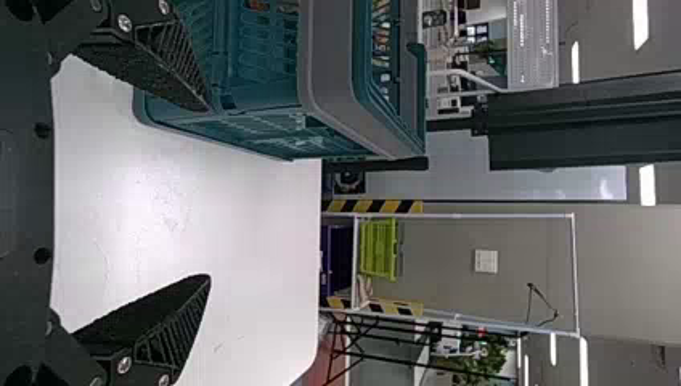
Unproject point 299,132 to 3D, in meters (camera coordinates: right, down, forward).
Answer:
(-0.056, -0.071, 0.422)

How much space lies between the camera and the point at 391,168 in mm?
1814

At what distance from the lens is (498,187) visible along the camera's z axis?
2103mm

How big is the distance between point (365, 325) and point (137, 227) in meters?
2.473

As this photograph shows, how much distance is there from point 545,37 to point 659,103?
1.700ft

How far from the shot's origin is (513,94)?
4.759 feet

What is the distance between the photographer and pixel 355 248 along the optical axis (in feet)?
6.333

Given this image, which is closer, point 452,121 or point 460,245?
point 452,121

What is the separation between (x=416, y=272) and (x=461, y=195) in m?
0.559

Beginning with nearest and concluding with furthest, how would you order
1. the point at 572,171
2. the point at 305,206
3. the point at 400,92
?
1. the point at 400,92
2. the point at 305,206
3. the point at 572,171

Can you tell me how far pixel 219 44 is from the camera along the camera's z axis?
1.016 ft

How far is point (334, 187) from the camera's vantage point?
8.051 feet

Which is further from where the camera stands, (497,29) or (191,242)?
(497,29)

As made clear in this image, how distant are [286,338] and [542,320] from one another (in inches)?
71.09

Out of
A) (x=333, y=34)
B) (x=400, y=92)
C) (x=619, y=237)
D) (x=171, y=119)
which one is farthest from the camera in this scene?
(x=619, y=237)

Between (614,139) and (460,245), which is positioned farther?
(460,245)

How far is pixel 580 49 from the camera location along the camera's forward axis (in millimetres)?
5055

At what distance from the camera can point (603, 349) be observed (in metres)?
3.703

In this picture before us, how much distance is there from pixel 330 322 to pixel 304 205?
199.1 cm

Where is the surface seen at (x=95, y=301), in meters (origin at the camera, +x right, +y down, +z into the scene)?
(-0.225, 0.099, 0.310)

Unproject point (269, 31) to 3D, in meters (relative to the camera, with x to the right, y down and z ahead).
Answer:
(-0.068, -0.141, 0.307)

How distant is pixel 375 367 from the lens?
355.5 centimetres

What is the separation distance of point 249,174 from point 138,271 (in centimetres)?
21.4
